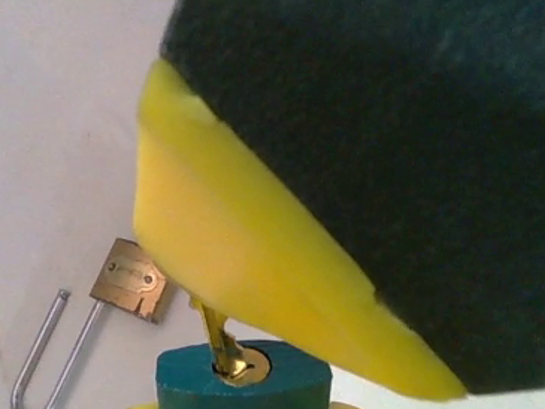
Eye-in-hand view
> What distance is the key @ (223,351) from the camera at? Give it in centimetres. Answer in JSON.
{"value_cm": 8.4}
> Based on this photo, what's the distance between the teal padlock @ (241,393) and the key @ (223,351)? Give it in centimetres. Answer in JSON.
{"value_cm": 0.7}
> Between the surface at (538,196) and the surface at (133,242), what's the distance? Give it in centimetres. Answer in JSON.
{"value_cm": 20.0}
